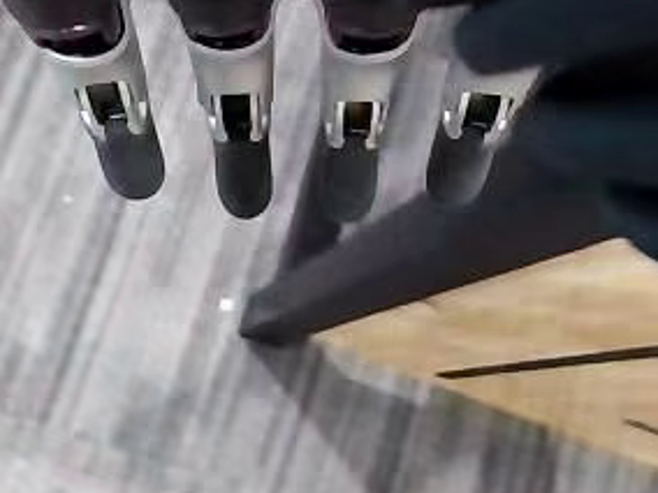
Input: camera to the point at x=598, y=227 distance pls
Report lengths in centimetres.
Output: 25.6
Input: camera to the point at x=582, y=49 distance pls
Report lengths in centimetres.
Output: 6.7
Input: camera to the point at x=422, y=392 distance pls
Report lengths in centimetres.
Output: 63.7
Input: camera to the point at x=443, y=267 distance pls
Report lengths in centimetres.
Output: 34.7
